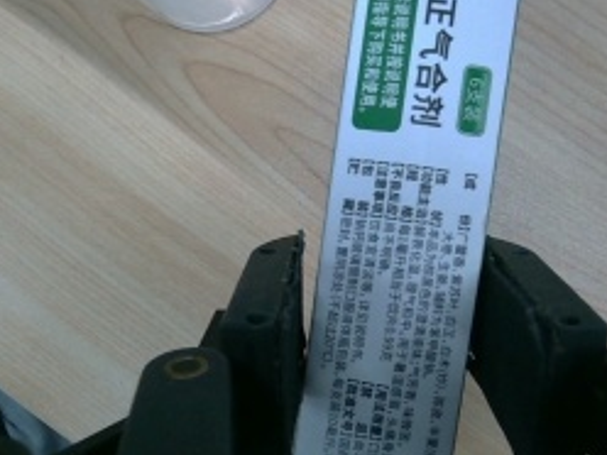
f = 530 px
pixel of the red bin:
Red bin not found.
